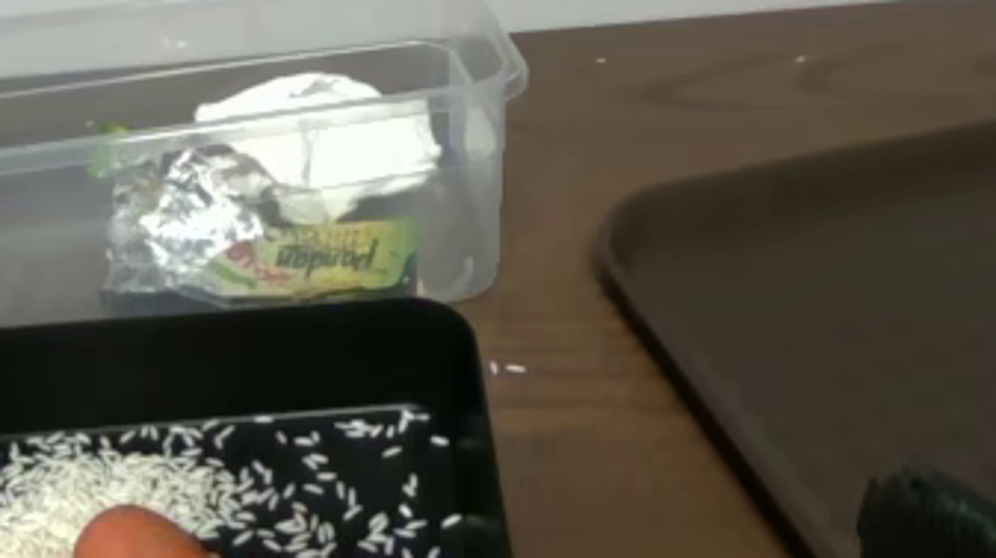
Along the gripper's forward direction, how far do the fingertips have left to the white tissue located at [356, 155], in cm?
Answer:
23.3 centimeters.
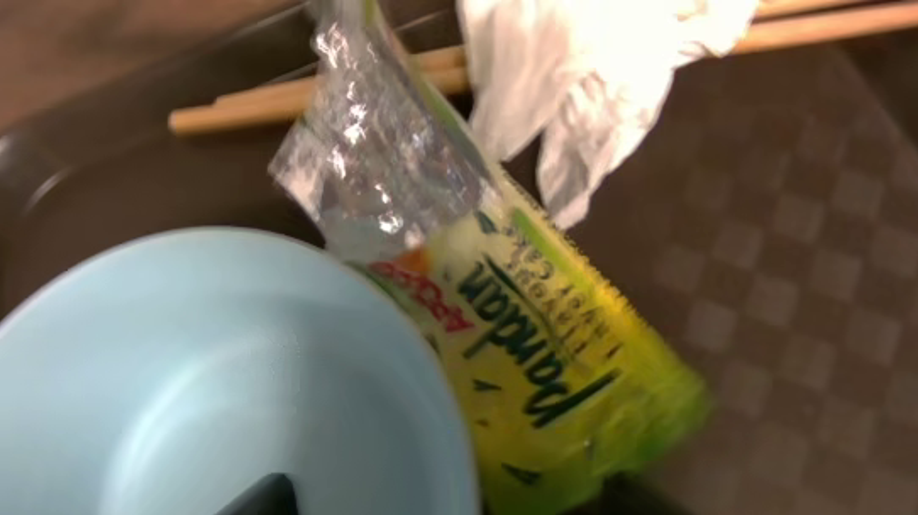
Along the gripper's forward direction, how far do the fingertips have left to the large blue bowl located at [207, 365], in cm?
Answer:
6.0 centimeters.
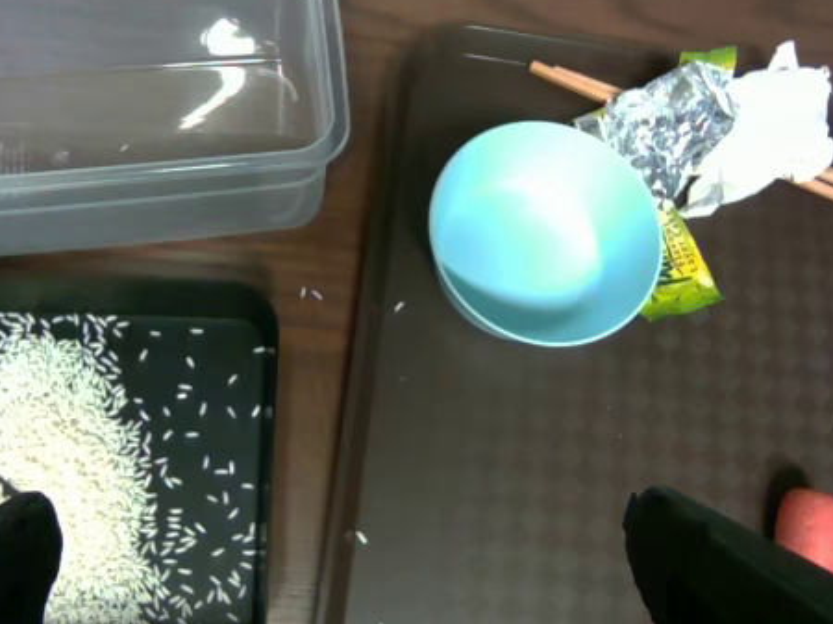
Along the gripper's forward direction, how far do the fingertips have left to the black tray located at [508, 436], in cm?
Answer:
18.8 centimeters.
